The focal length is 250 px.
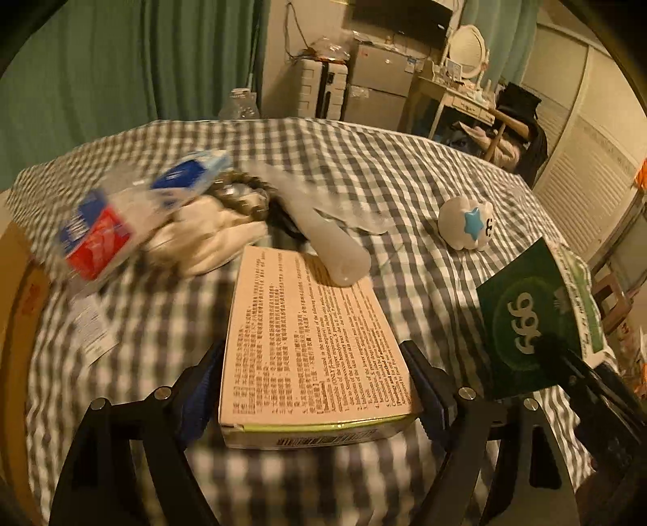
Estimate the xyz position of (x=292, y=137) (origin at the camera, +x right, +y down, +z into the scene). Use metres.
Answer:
(-0.025, -0.164, 0.261)

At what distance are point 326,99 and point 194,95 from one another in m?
1.01

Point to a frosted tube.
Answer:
(324, 239)

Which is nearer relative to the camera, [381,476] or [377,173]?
[381,476]

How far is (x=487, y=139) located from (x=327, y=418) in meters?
1.58

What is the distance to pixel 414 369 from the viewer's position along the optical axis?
87mm

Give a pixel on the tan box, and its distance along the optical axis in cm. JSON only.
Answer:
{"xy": [311, 340], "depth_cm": 9.4}

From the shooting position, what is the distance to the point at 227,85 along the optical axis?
52.10 inches

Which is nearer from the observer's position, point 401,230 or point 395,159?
point 401,230

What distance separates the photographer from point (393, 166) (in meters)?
0.26

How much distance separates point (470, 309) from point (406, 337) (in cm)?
7.2

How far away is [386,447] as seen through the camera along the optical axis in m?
0.12

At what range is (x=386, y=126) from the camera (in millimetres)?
1383

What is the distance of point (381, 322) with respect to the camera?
10.5cm

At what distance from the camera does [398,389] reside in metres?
0.08

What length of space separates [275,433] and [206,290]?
0.368 ft

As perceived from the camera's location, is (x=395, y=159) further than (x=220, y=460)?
Yes

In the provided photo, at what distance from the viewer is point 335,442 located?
81mm

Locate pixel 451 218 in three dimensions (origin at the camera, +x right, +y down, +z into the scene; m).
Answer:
(0.128, -0.054, 0.201)
